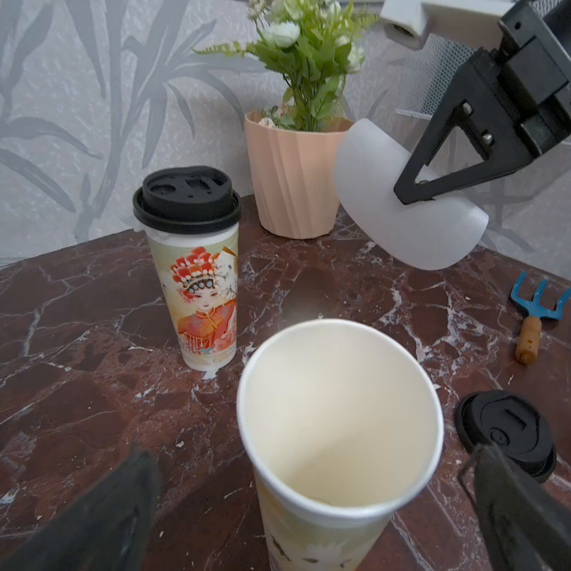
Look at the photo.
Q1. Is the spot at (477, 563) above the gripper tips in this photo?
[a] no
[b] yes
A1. [a]

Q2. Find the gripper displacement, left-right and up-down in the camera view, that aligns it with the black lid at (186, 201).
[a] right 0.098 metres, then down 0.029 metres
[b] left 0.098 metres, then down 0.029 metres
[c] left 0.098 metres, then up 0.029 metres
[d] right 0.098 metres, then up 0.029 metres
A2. [c]

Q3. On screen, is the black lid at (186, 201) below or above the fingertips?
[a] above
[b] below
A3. [a]

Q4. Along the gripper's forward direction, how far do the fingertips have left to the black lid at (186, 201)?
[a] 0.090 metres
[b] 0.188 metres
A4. [b]

